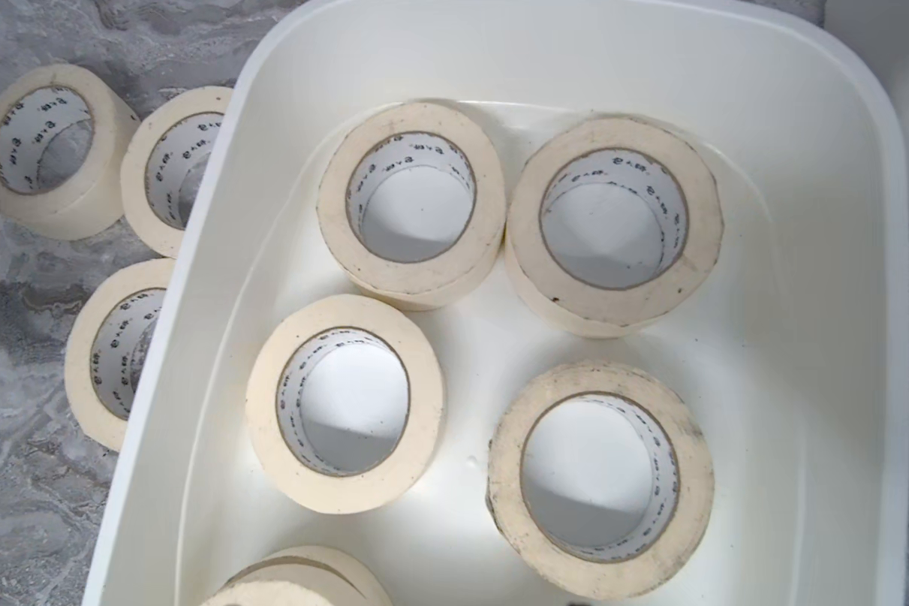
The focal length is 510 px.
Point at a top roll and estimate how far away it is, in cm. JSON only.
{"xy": [55, 95], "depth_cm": 39.1}
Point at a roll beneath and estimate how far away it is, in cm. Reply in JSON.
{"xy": [625, 568], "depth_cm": 25.3}
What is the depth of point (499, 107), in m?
0.34
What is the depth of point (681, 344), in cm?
30.8
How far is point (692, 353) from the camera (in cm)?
30.7
